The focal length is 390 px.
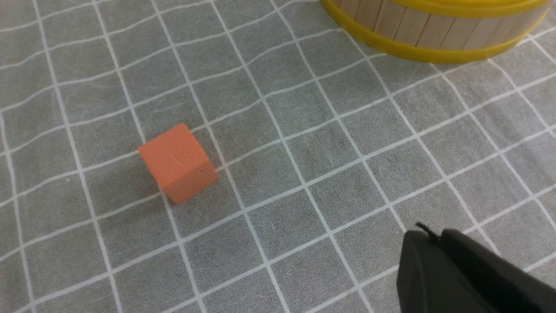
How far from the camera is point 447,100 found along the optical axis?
319 millimetres

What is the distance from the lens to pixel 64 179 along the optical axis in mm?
287

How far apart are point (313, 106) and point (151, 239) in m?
0.159

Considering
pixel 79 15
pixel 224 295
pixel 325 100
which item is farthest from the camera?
pixel 79 15

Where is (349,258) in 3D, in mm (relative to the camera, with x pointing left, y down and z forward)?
(-47, 66, 268)

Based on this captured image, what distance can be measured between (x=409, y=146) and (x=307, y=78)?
0.099m

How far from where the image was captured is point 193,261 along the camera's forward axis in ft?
0.875

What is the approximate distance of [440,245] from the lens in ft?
0.341

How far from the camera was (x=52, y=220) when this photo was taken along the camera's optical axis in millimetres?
274

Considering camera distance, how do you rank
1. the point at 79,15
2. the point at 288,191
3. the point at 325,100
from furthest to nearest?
1. the point at 79,15
2. the point at 325,100
3. the point at 288,191

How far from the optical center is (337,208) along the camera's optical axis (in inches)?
11.13

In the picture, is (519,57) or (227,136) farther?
(519,57)

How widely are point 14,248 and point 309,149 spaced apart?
217mm

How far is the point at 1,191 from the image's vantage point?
0.943ft

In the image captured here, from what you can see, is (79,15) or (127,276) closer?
(127,276)

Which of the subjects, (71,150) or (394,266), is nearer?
(394,266)

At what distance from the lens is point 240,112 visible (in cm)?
31.4

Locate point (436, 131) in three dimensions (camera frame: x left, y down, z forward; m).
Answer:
(-0.122, -0.023, 0.308)

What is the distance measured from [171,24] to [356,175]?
8.27 inches

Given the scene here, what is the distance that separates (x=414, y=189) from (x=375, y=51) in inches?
5.03

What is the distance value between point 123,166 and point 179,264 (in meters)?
0.088

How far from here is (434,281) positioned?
3.54 inches

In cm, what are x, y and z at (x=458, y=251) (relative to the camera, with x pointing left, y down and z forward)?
(-4.6, 2.3, 10.1)
